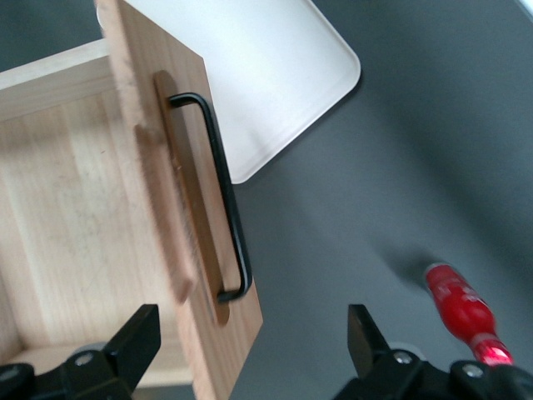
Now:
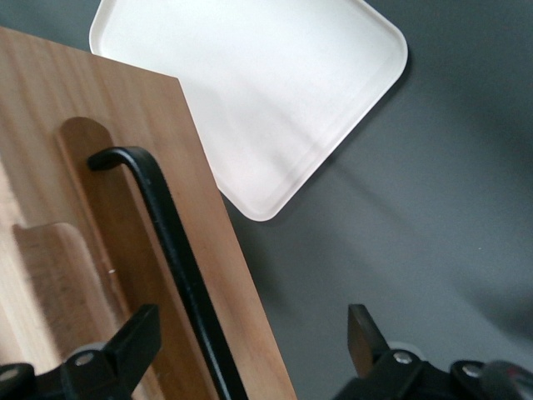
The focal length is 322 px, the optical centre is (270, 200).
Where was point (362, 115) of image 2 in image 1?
[323, 111]
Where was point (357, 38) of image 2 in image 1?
[327, 55]
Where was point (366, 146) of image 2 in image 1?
[323, 135]
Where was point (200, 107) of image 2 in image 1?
hidden
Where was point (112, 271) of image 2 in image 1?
[179, 167]
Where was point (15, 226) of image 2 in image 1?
[137, 126]
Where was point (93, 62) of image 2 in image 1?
[166, 36]
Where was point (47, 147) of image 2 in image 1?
[150, 85]
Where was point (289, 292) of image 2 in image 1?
[248, 245]
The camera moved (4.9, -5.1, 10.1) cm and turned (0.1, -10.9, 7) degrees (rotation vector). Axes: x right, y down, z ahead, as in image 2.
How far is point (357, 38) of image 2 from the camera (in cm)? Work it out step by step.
Same point in image 1: (327, 55)
Lens distortion: small
With the camera's turn undone = (327, 55) rotated by (-0.1, 10.9, -7) degrees = (373, 39)
Disparity in x = 373 − 357 = 16 px
Pixels from centre = 373 − 270 = 103 px
Depth = (focal length × move right − pixels from centre × move ahead) ÷ disparity = (322 × 4.9 − 103 × 10.1) ÷ 16 = (1577.8 − 1040.3) ÷ 16 = 537.5 ÷ 16 = 33.6 cm
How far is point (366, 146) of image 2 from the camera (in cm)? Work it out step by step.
Same point in image 1: (323, 135)
Lens distortion: small
With the camera's turn undone = (323, 135) rotated by (-0.1, 10.9, -7) degrees = (380, 122)
Disparity in y = 122 − 146 = -24 px
Pixels from centre = 122 − 200 = -78 px
Depth = (focal length × move down − pixels from centre × move ahead) ÷ disparity = (322 × (-5.1) − (-78) × 10.1) ÷ (-24) = (-1642.2 − (-787.8)) ÷ (-24) = -854.4 ÷ (-24) = 35.6 cm
